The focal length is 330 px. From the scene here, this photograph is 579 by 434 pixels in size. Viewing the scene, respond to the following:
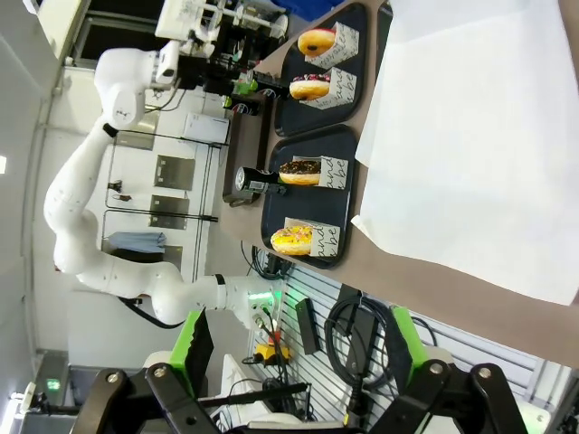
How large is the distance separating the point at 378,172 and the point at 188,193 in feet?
13.769

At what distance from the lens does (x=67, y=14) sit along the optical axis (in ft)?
9.945

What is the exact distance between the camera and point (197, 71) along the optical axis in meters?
0.628

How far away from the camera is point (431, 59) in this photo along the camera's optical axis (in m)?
0.381

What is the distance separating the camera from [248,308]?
1022mm

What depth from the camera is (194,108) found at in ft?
13.902

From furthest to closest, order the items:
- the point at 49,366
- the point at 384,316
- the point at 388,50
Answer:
the point at 49,366, the point at 384,316, the point at 388,50

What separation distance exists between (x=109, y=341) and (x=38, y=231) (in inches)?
73.22

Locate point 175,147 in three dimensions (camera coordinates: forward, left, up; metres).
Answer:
(4.207, 1.571, 1.033)

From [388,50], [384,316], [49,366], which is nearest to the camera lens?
[388,50]

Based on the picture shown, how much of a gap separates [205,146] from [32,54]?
2684 millimetres

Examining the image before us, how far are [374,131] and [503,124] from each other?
19.7cm

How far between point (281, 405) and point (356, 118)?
2.731 feet

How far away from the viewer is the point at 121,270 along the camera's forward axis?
0.821 meters

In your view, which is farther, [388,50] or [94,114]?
[94,114]

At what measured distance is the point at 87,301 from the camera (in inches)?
151.07

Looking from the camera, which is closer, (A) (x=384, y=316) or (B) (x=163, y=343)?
(A) (x=384, y=316)

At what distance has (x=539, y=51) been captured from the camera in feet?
0.805

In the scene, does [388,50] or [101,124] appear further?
[101,124]

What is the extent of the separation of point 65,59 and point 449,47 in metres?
5.026

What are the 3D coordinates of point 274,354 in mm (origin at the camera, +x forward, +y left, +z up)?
(953, 48, -405)

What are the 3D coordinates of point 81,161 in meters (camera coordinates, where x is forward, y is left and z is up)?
(0.635, 0.477, 0.142)

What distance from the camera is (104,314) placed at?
3.957 metres
